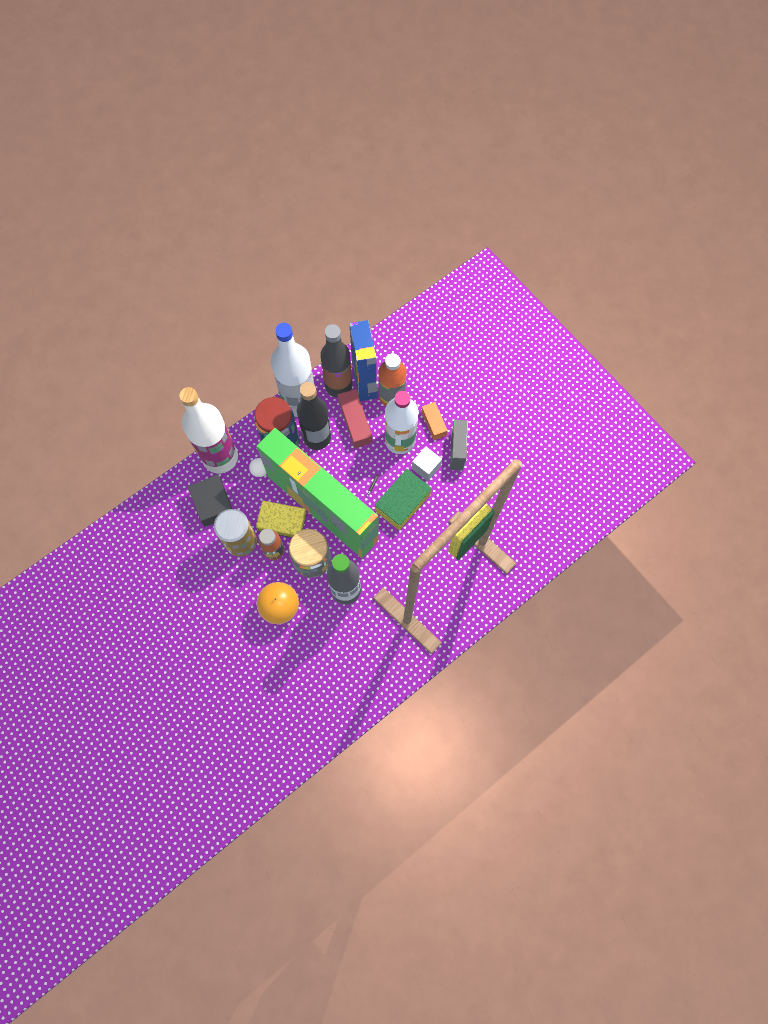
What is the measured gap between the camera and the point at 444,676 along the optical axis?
2.248m

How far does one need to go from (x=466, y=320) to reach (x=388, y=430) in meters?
0.368

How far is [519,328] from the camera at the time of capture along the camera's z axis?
1832mm

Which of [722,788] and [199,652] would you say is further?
[722,788]

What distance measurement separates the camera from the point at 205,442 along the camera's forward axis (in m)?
1.565

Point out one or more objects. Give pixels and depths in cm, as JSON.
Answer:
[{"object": "bottle", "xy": [207, 433], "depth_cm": 154.2}, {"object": "block", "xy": [434, 421], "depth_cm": 173.4}]

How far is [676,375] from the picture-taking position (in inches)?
99.31

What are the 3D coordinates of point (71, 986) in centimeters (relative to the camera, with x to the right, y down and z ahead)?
(-76.9, 116.8, 202.1)

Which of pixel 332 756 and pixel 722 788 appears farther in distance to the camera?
pixel 722 788

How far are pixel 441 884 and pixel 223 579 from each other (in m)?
1.034

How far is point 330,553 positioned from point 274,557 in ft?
0.374

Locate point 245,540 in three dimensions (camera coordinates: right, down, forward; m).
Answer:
(-0.268, 0.055, 1.591)

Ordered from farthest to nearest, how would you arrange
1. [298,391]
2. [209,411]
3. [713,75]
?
[713,75], [298,391], [209,411]

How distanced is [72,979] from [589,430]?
5.954 ft

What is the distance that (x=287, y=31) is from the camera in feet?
9.586

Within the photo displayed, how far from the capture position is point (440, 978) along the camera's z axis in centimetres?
202.9

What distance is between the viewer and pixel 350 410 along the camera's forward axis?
5.676 ft

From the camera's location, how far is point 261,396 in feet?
8.193
